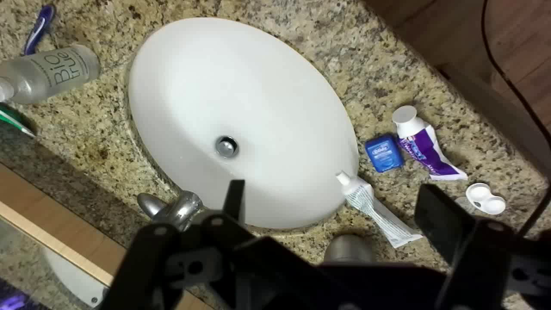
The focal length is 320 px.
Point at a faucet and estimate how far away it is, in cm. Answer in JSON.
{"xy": [178, 211], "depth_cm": 52.6}
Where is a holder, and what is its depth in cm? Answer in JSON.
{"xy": [348, 248], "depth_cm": 53.3}
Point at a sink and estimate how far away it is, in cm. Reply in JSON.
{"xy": [245, 108], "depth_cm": 51.7}
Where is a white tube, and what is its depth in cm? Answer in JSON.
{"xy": [378, 211], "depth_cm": 52.0}
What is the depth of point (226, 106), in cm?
52.4
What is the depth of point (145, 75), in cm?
52.0
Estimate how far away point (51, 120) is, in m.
0.59
